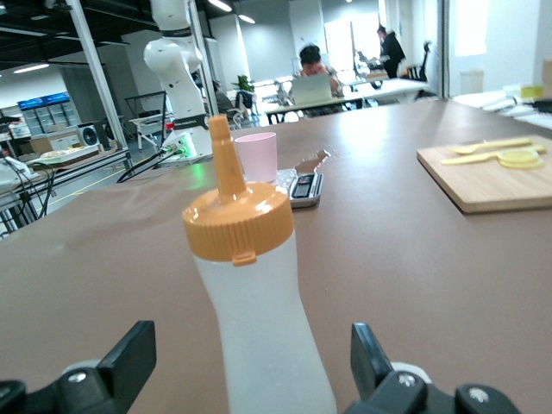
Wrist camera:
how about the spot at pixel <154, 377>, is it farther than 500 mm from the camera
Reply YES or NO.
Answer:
NO
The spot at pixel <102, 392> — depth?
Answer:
about 97 mm
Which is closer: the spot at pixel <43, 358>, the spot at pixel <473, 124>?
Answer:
the spot at pixel <43, 358>
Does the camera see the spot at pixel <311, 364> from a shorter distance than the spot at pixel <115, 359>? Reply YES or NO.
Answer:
NO
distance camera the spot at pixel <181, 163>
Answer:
about 1144 mm
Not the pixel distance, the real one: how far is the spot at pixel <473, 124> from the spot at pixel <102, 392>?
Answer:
about 1102 mm
